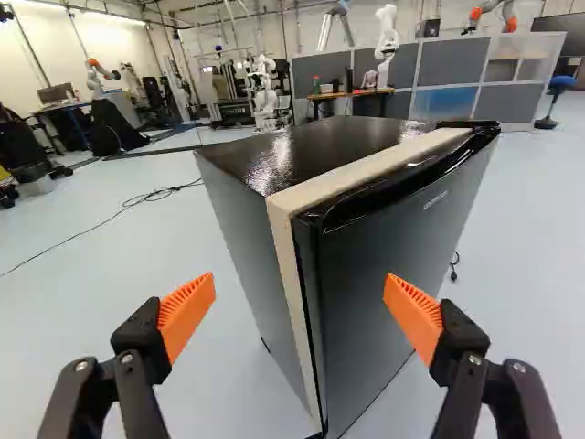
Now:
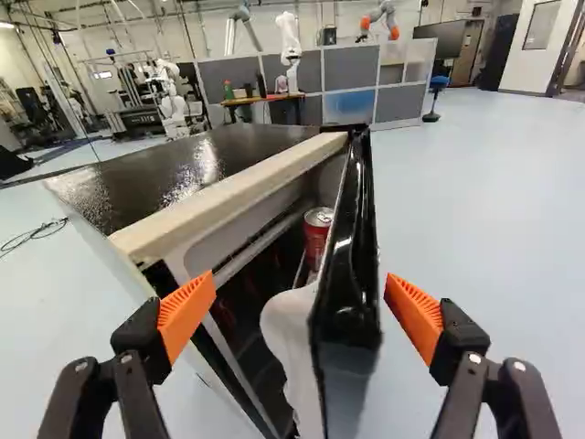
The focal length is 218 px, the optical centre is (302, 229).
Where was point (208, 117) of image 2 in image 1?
[293, 111]
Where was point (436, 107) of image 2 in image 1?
[554, 112]
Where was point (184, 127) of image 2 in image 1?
[271, 119]
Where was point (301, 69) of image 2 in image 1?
[394, 63]
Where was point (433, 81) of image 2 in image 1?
[554, 82]
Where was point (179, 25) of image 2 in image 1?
[277, 22]
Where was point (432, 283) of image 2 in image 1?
[523, 316]
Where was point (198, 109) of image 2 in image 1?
[286, 102]
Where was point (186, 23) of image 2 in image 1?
[283, 20]
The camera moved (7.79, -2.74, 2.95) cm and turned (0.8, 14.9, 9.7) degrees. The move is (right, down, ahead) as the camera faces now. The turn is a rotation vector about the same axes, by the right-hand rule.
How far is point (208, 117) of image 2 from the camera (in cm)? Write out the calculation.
In image 1: (293, 111)
Lens distortion: small
Without the rotation = (293, 111) rotated by (-0.8, -14.9, -9.7) degrees = (214, 116)
Parallax in x = 214 - 208 = 6 px, too small to triangulate
Depth by eye ≈ 295.6 cm
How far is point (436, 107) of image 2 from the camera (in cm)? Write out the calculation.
In image 1: (554, 112)
Lens distortion: too large to triangulate
Depth by eye ≈ 499.1 cm
